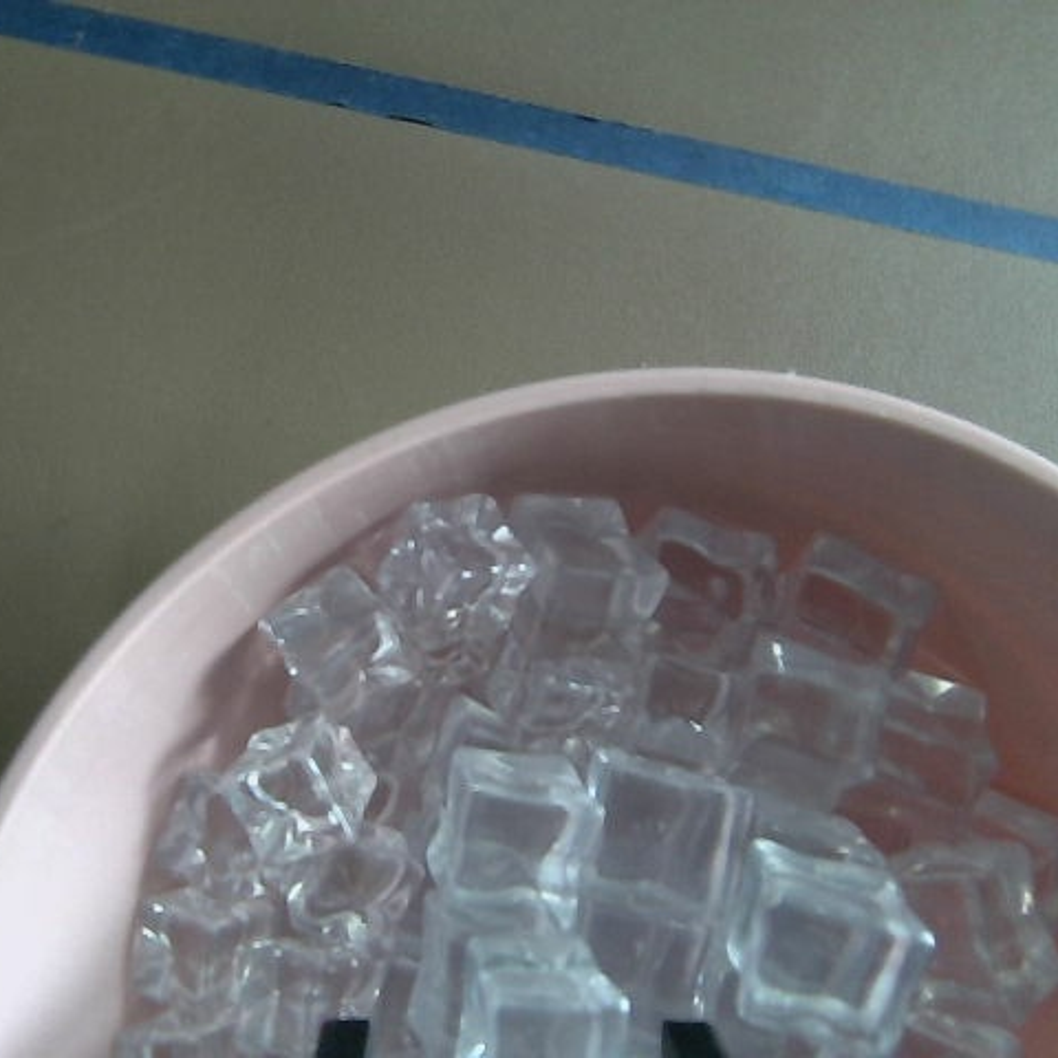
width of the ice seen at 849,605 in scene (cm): 2.5
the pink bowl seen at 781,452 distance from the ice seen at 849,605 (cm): 4.3
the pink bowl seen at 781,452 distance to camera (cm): 15.4
